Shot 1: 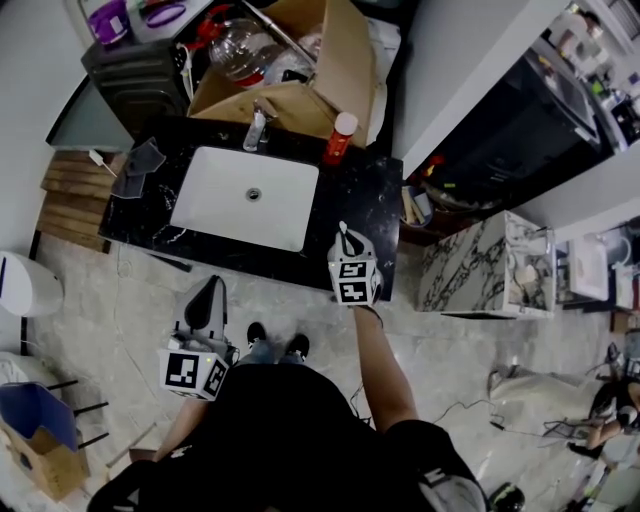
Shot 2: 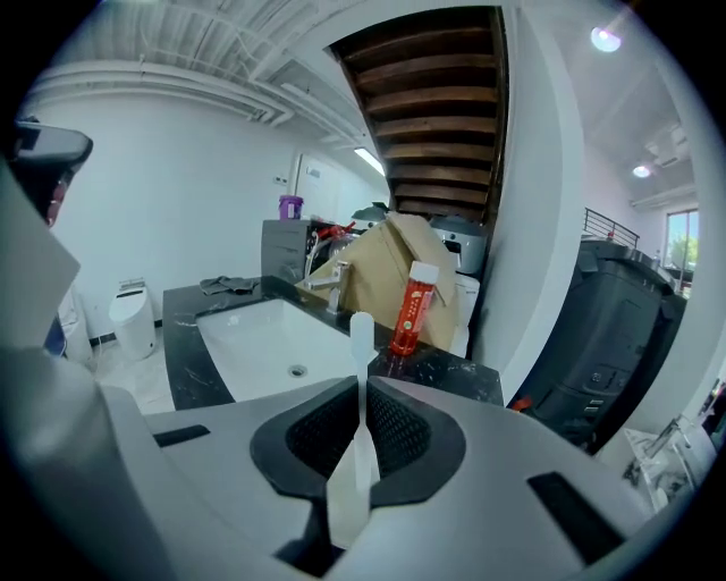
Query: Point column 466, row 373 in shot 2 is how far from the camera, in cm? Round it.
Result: 33 cm
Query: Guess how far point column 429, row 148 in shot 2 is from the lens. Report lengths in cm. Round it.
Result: 137 cm
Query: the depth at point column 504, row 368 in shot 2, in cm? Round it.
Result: 50 cm
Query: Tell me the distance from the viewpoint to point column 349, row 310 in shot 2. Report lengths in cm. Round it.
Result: 56 cm
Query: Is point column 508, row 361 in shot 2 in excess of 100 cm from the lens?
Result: no
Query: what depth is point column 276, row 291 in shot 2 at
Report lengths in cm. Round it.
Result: 63 cm
